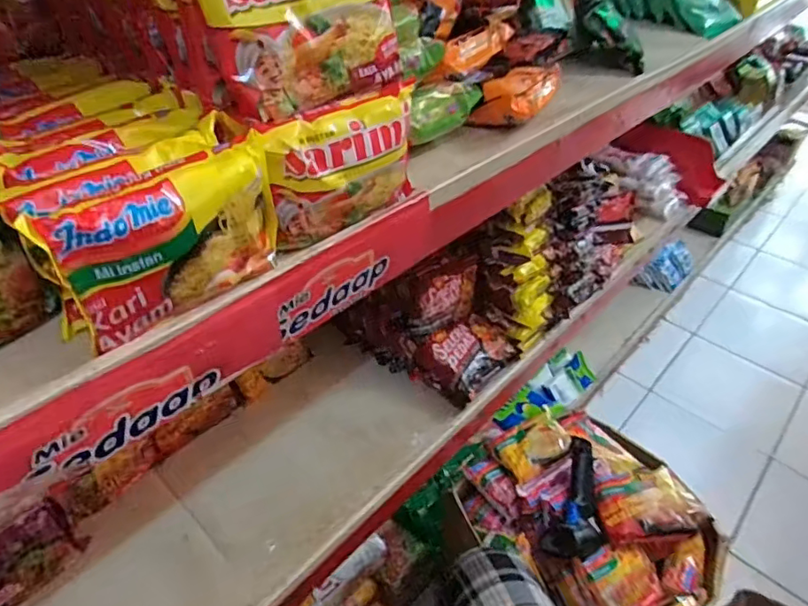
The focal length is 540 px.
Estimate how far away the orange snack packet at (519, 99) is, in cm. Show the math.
Edge pixels: (468, 123), (558, 66)
True span ≈ 11.5 cm
Apparent span = √((558 − 468)² + (123 − 66)²) = 107 px
Depth = focal length × true span ÷ apparent span = 540 × 11.5 ÷ 107 = 58.0 cm
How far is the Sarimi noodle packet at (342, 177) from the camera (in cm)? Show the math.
Edge pixels: (252, 139), (414, 87)
True span ≈ 12.1 cm
Apparent span = √((414 − 252)² + (139 − 87)²) = 170 px
Depth = focal length × true span ÷ apparent span = 540 × 12.1 ÷ 170 = 38.4 cm
